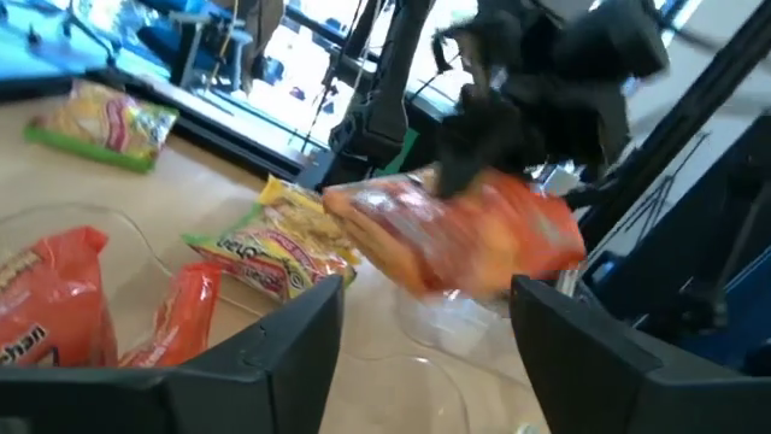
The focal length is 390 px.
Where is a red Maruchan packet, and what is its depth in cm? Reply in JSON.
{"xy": [177, 342], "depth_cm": 17.9}
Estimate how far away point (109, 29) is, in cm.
284.6
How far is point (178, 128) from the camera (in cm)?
54.8
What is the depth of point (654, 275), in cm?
259.0
